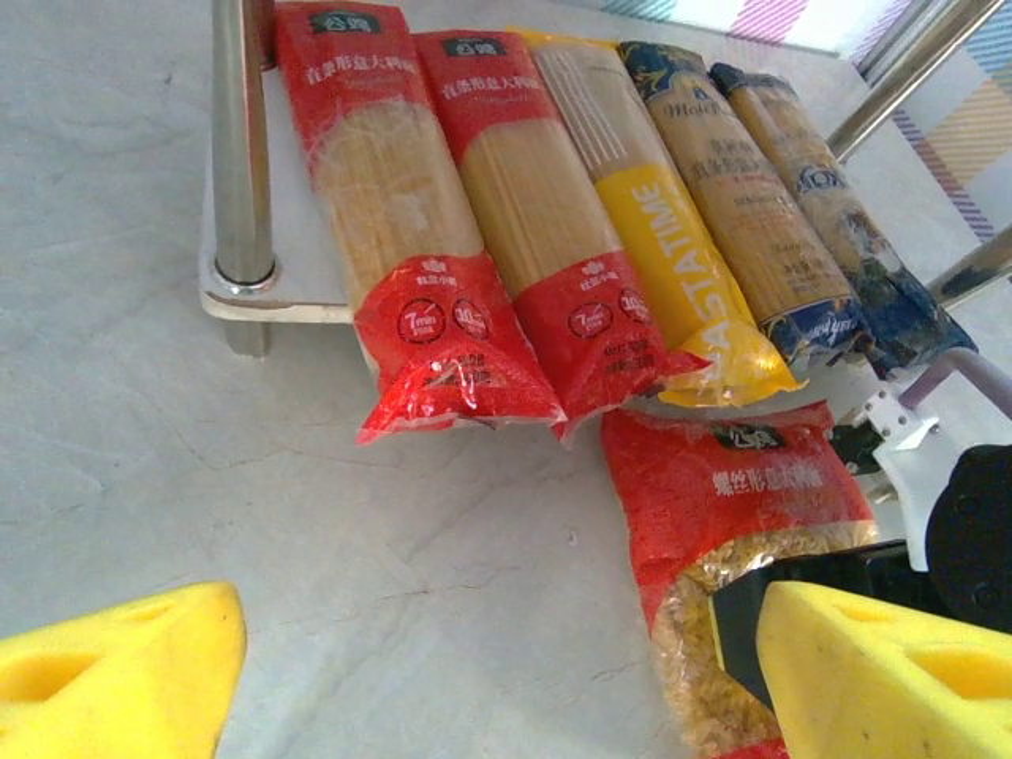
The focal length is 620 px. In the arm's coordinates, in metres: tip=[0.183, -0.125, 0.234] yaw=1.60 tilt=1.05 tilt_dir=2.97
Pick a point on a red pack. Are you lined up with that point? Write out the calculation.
Red pack: pixel (445, 343)
Where the gripper would land if lowered vertically: (335, 719)
Gap right in the image ≈ 0.015 m
Gap up in the image ≈ 0.126 m
Image right, in the arm's axes = (cos(yaw), sin(yaw)) = (cos(1.60), sin(1.60)) = (-0.029, 1.000)
Image up, in the arm's axes = (-sin(yaw), cos(yaw)) = (-1.000, -0.029)
Move = gap right × image right + gap up × image up = 0.015 × (-0.029, 1.000) + 0.126 × (-1.000, -0.029) = (-0.126, 0.011) m
New position = tip + move = (0.183, -0.125) + (-0.126, 0.011) = (0.057, -0.114) m
Distance to move = √((-0.126)² + 0.011²) = 0.126 m
Lined up (within 0.02 m)? 0.126 ≥ 0.02, so no
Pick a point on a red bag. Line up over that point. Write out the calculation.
Red bag: pixel (721, 498)
Where the gripper would land if lowered vertically: (335, 719)
Gap right in the image ≈ 0.186 m
Gap up in the image ≈ 0.106 m
Image right, in the arm's axes = (cos(yaw), sin(yaw)) = (cos(1.60), sin(1.60)) = (-0.029, 1.000)
Image up, in the arm's axes = (-sin(yaw), cos(yaw)) = (-1.000, -0.029)
Move = gap right × image right + gap up × image up = 0.186 × (-0.029, 1.000) + 0.106 × (-1.000, -0.029) = (-0.111, 0.183) m
New position = tip + move = (0.183, -0.125) + (-0.111, 0.183) = (0.072, 0.058) m
Distance to move = √((-0.111)² + 0.183²) = 0.214 m
Lined up already (within 0.02 m)? 0.214 ≥ 0.02, so no
